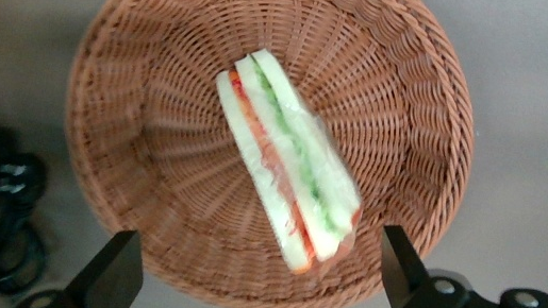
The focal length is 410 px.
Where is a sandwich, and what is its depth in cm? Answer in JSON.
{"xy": [304, 185], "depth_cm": 24.8}
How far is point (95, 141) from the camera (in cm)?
30.9
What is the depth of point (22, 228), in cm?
37.7
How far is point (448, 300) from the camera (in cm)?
10.4
